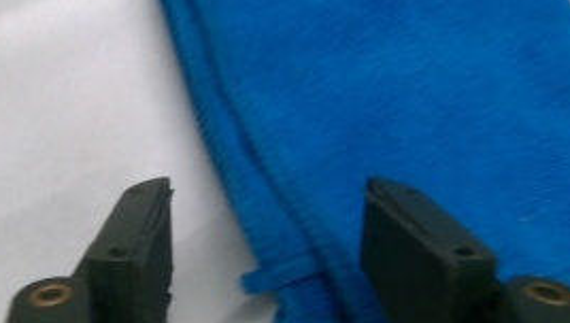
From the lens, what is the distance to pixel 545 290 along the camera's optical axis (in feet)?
0.235

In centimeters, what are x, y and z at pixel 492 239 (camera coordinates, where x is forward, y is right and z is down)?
(13.9, 5.8, 2.2)

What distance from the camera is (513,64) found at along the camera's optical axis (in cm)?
18.5

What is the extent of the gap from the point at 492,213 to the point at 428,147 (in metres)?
0.027

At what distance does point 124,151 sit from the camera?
137mm

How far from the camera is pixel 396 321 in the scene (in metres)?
0.088

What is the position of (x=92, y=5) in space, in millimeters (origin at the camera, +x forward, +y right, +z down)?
(158, -68, -55)

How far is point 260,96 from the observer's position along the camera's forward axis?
0.485 ft

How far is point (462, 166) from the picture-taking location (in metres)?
0.153

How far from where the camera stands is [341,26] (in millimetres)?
168

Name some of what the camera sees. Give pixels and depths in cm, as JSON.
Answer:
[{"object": "cloth", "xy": [430, 92], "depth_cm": 16.7}]

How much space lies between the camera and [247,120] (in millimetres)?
142

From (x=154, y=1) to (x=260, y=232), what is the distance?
0.318ft

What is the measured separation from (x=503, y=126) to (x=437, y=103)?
0.081 feet

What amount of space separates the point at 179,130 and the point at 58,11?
0.062 meters

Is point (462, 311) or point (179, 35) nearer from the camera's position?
point (462, 311)

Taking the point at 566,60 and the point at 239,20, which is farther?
the point at 566,60

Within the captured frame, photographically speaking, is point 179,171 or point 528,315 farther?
point 179,171
